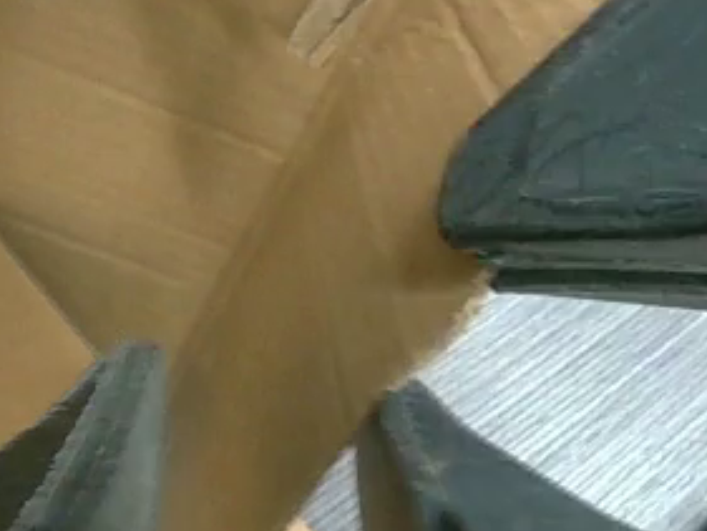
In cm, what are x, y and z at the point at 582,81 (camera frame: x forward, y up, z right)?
(10.5, 1.9, 2.4)

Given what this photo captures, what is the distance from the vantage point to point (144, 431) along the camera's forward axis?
0.116 m

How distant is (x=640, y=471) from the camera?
26.9 cm

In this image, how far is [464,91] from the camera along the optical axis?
12.2 centimetres

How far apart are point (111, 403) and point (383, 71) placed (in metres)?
0.056

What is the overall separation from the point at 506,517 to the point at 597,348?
0.212 metres

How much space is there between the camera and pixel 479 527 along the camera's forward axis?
8.2cm

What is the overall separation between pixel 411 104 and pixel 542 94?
0.079 ft

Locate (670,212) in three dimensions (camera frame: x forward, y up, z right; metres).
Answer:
(0.092, 0.005, 0.029)

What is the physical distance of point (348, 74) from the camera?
0.137 meters

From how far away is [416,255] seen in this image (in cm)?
12.3

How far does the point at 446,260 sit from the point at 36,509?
0.056 metres

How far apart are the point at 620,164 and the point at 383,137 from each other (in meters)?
0.040

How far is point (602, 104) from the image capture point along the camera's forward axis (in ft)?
0.333

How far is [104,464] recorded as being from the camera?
0.096m

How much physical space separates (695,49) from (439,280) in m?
0.039

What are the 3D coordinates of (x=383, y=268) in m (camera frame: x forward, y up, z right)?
(0.128, 0.000, 0.004)

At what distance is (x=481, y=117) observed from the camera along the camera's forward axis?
112 millimetres
